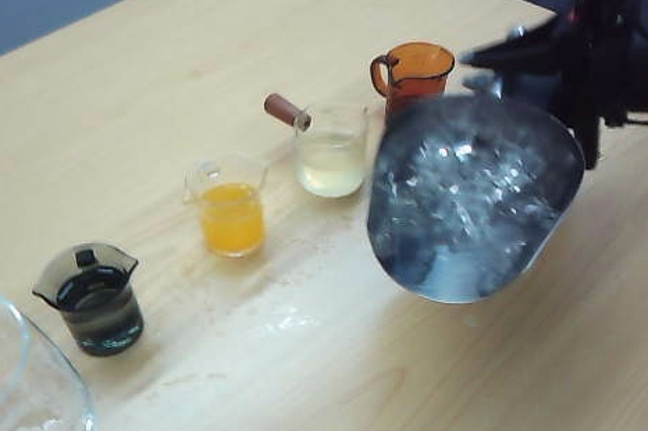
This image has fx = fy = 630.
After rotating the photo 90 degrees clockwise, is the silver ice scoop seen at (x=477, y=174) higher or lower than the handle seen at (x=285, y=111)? Lower
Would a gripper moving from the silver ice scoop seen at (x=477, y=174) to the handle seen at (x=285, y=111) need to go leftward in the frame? Yes
